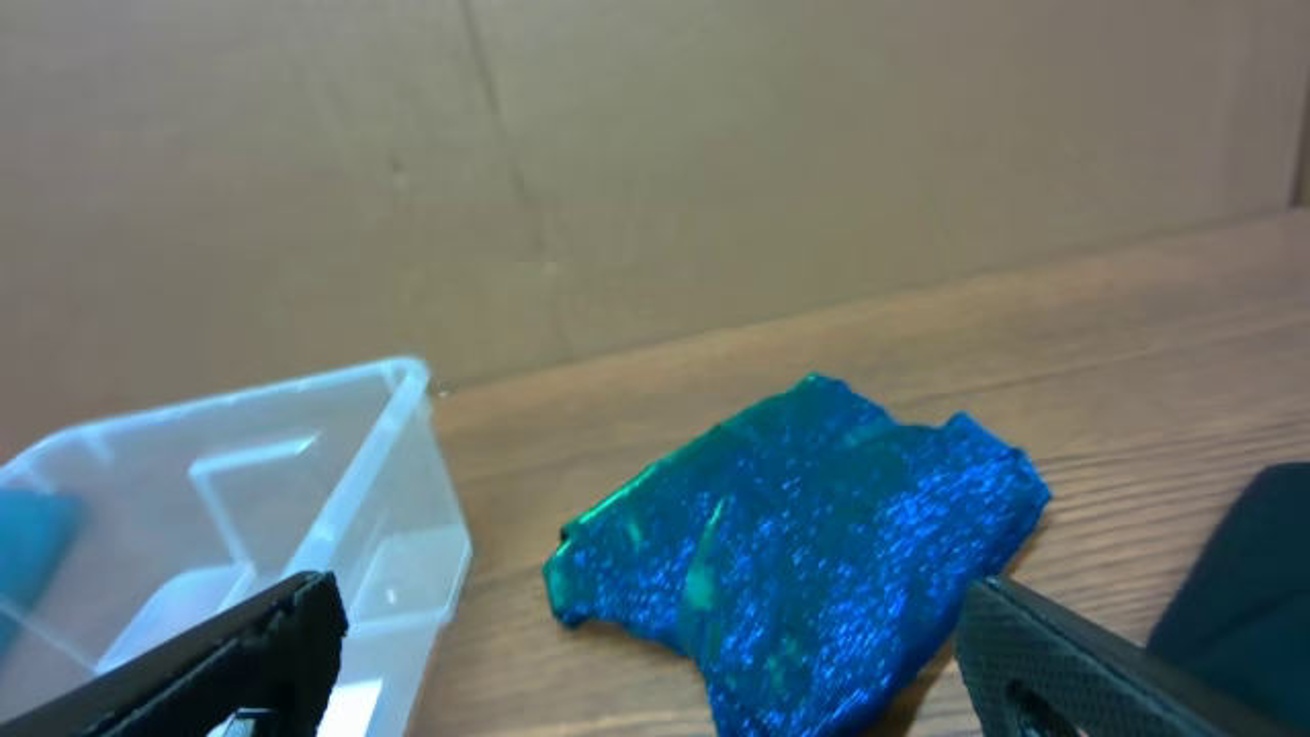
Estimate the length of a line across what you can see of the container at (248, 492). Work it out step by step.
Actual size ≈ 25.9 cm
Opposite edges: (72, 546), (469, 546)
Size in the image = 469 - 72 = 397 px
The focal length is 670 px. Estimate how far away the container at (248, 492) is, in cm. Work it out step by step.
Depth = focal length × actual size / size in the image = 670 × 25.9 / 397 = 43.7 cm
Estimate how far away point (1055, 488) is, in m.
0.379
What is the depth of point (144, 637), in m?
0.441
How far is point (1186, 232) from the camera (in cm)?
58.8
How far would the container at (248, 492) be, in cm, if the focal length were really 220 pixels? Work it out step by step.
Depth = focal length × actual size / size in the image = 220 × 25.9 / 397 = 14.4 cm
